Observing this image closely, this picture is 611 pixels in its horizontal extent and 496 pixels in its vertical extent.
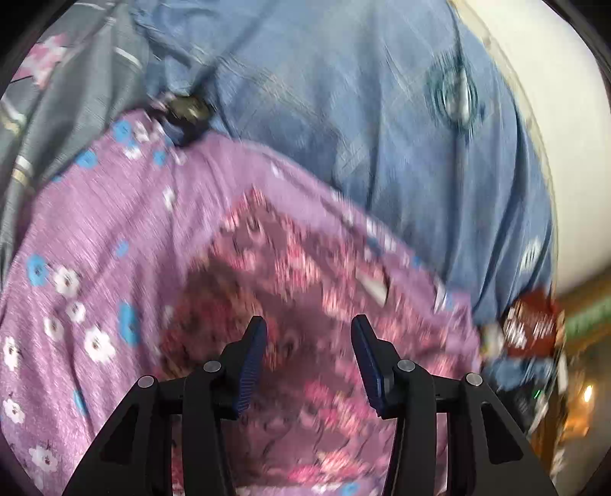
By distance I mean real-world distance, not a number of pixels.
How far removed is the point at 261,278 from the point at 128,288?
0.10 meters

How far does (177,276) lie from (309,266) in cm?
11.0

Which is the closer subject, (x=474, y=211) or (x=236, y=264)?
(x=236, y=264)

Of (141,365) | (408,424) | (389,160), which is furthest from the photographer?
(389,160)

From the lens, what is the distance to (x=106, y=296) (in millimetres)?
107

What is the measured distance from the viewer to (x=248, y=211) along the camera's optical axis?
19.7 centimetres

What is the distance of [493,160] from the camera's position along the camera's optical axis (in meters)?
0.20

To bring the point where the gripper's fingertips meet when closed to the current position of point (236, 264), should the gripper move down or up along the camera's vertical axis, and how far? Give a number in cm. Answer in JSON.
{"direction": "up", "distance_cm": 3.2}

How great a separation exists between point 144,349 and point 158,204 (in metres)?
0.11

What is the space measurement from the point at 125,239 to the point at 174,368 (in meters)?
0.09

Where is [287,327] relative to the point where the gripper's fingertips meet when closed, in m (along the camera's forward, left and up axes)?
(0.051, 0.016, -0.017)

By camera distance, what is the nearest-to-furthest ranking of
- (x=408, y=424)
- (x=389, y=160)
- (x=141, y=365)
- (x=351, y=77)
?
(x=408, y=424) < (x=141, y=365) < (x=351, y=77) < (x=389, y=160)

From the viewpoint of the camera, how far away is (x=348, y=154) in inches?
7.62

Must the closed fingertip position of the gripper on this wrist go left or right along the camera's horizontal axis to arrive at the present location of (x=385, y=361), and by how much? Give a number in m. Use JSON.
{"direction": "right", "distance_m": 0.029}

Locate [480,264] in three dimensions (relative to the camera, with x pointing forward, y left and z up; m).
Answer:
(0.279, -0.243, -0.006)

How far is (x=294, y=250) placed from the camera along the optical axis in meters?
0.21

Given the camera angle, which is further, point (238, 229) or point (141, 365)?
point (238, 229)

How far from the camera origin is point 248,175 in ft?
0.65

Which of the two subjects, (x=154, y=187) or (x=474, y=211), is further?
(x=474, y=211)

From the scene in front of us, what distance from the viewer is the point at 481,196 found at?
0.23m

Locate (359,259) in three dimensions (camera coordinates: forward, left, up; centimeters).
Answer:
(23.7, -5.1, 0.1)

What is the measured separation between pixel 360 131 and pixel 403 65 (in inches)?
3.22

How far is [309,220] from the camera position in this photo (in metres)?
0.22

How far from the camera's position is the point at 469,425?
0.05 metres

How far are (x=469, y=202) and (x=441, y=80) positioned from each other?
14.3cm

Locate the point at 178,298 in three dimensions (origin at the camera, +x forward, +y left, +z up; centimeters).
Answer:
(14.6, 8.9, -2.6)

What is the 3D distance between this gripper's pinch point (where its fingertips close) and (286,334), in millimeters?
56
